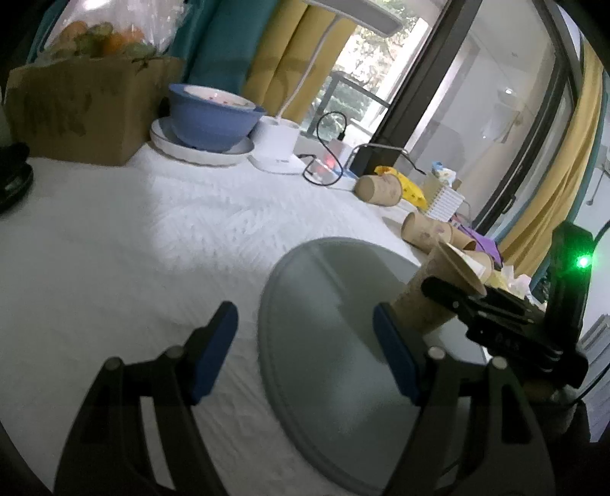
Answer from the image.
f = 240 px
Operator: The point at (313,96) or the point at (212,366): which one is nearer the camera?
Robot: The point at (212,366) is closer to the camera.
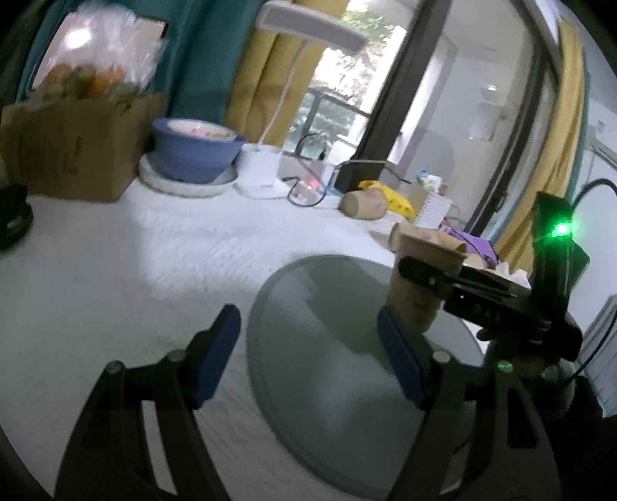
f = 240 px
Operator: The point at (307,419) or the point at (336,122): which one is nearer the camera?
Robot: The point at (307,419) is closer to the camera.
